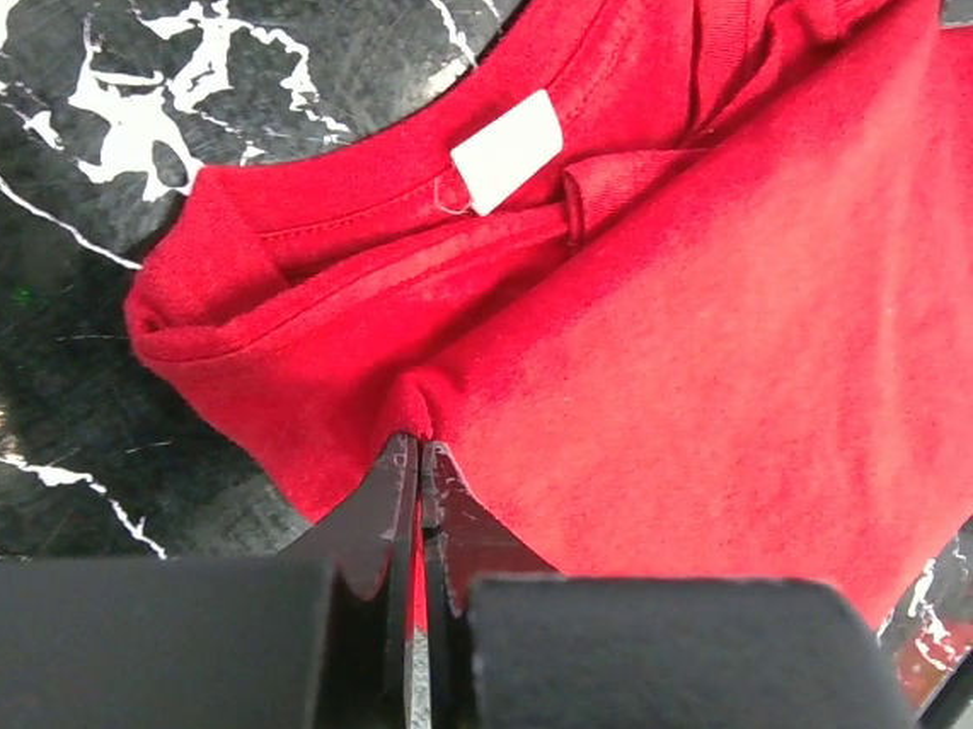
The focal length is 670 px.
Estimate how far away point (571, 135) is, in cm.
16.6
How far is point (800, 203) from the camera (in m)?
0.181
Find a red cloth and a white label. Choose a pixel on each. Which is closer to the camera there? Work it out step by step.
Red cloth: pixel (690, 361), depth ~ 17.7 cm
White label: pixel (498, 160), depth ~ 15.5 cm
Comparison: 15.5 < 17.7
Closer: white label
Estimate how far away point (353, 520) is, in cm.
9.6
